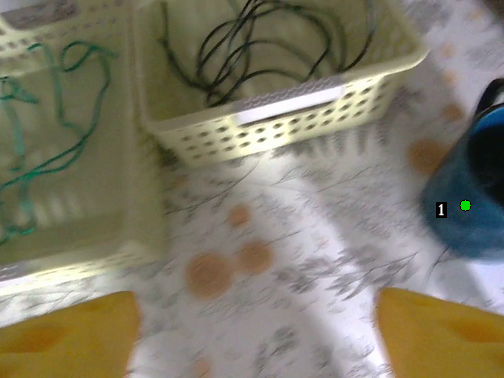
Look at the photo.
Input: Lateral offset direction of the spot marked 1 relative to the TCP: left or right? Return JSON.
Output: {"estimate": "right"}
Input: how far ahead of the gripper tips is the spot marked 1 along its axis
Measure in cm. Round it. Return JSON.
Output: {"estimate_cm": 9}
